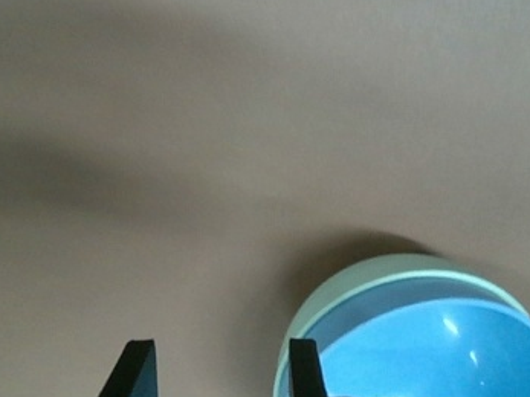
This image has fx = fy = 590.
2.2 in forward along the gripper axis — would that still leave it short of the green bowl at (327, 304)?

Yep.

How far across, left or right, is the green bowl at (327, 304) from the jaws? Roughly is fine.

4 cm right, approximately.

